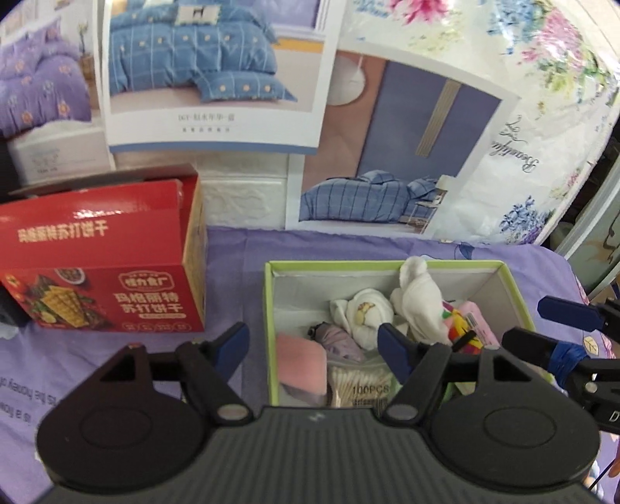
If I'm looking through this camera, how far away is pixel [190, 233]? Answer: 226 mm.
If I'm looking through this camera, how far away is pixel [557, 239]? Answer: 532 mm.
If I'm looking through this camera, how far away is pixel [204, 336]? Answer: 271 mm.
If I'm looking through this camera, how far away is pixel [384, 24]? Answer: 185 mm.
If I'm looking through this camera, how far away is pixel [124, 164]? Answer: 242 mm.
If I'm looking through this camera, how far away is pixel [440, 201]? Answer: 334 mm.
